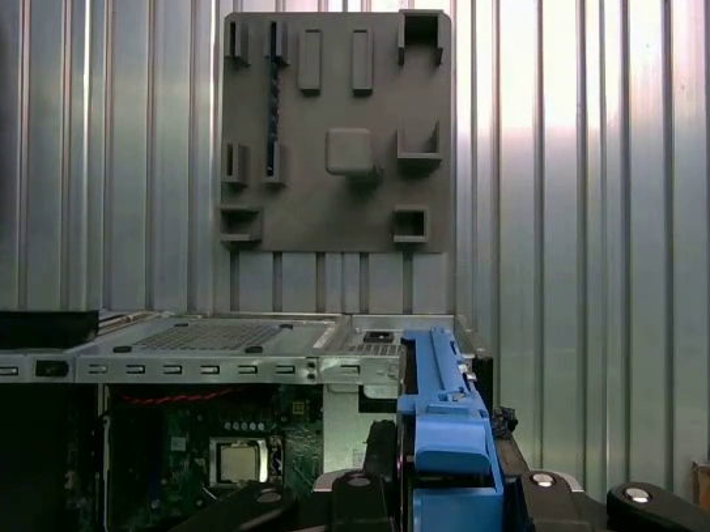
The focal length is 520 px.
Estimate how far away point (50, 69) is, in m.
0.475
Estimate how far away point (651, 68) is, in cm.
47.3
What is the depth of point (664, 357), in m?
0.466
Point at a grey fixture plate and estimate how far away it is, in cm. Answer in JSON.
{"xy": [369, 188], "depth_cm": 46.4}
